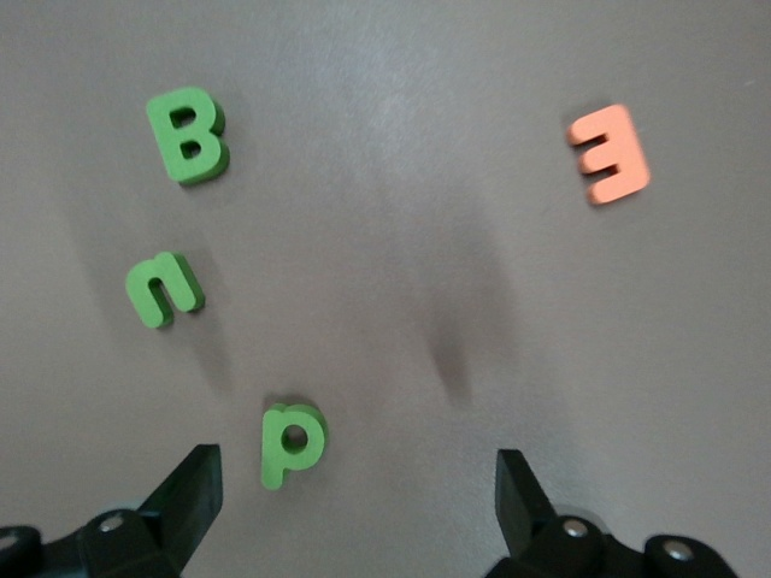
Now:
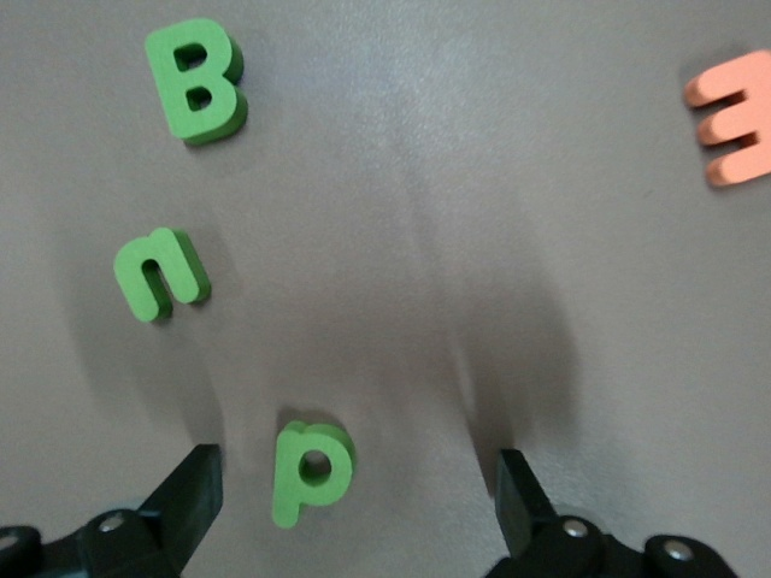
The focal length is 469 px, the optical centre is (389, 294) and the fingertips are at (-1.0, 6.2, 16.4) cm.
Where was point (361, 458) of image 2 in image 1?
[332, 429]
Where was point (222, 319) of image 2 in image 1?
[214, 323]
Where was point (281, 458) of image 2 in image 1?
[266, 432]
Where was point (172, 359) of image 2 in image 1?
[174, 357]
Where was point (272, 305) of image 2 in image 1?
[255, 310]
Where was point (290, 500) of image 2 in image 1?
[276, 466]
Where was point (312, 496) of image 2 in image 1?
[293, 462]
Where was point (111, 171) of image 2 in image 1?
[120, 208]
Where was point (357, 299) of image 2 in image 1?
[323, 302]
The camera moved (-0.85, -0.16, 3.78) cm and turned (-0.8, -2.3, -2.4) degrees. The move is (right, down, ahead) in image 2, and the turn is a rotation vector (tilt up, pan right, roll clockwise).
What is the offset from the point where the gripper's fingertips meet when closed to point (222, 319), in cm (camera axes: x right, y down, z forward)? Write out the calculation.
Same point in image 1: (214, 323)
Lens distortion: small
Without the rotation = (214, 323) rotated by (0.8, 2.3, 2.4) degrees = (234, 309)
Disparity in x = 234 - 222 = 12 px
Pixels from centre = 234 - 389 = -155 px
Depth = (focal length × move right - pixels from centre × move ahead) / disparity = (469 × (-0.85) - (-155) × 3.78) / 12 = (-398.65 - (-585.9)) / 12 = 187.25 / 12 = 15.6 cm
Right of the camera = (x - centre x) × depth / focal length = (222 - 389) × 15.6 / 469 = -5.6 cm
Down from the camera = (y - centre y) × depth / focal length = (319 - 294) × 15.6 / 469 = 0.8 cm
From the fingertips = (right, down, depth) - fingertips = (-5.6, 0.8, 15.6) - (-1.0, 6.2, 16.4) = (-4.6, -5.4, -0.8) cm
Between the fingers? no
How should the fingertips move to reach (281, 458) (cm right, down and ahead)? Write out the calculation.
Same point in image 1: (266, 432)
Lens distortion: small
Without the rotation = (266, 432) rotated by (0.8, 2.3, 2.4) degrees = (281, 419)
Disparity in y = 419 - 458 = -39 px
Pixels from centre = 419 - 294 = 125 px
Depth = (focal length × move down - pixels from centre × move ahead) / disparity = (469 × (-0.16) - 125 × 3.78) / (-39) = (-75.04 - 472.5) / (-39) = -547.54 / (-39) = 14.0 cm
Right of the camera = (x - centre x) × depth / focal length = (281 - 389) × 14.0 / 469 = -3.2 cm
Down from the camera = (y - centre y) × depth / focal length = (458 - 294) × 14.0 / 469 = 4.9 cm
From the fingertips = (right, down, depth) - fingertips = (-3.2, 4.9, 14.0) - (-1.0, 6.2, 16.4) = (-2.2, -1.3, -2.4) cm
Between the fingers? maybe
